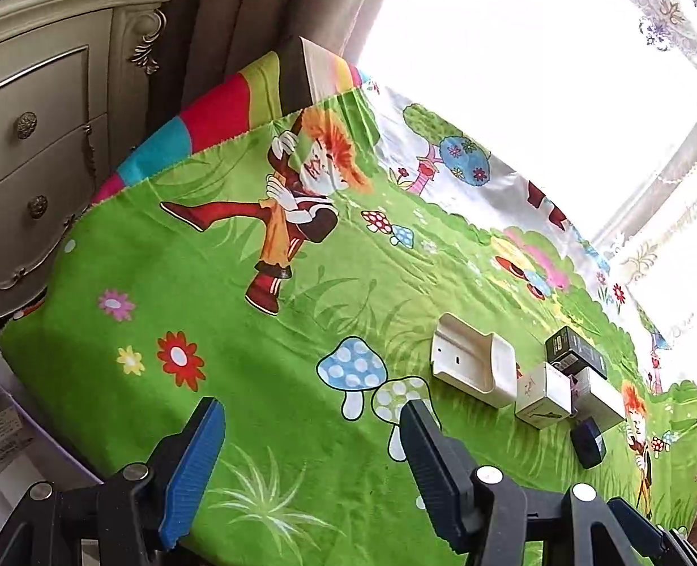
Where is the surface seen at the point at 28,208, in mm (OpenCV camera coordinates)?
(-358, -98, 265)

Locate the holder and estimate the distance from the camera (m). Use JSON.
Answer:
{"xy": [473, 367], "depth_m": 0.283}

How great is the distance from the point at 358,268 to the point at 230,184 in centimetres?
13.2

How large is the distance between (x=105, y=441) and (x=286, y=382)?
0.378ft

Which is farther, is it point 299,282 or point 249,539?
point 299,282

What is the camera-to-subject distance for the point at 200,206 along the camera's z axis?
0.24m

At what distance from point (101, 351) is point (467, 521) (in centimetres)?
18.1

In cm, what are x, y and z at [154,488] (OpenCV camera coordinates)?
(-4.4, 4.7, 6.1)

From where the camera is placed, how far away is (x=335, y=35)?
1.150 feet

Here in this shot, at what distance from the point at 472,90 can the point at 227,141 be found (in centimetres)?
44.7

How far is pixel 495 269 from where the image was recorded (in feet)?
1.37

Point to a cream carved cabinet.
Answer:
(5, 146)

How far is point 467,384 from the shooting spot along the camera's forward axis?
251 millimetres

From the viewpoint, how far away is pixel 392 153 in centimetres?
47.6

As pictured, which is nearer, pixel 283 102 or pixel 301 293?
pixel 301 293

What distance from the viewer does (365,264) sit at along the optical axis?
0.32m

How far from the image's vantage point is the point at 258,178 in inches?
11.83

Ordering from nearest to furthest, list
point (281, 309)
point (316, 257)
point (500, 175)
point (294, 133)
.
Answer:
1. point (281, 309)
2. point (316, 257)
3. point (294, 133)
4. point (500, 175)

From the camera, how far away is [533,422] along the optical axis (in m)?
0.27
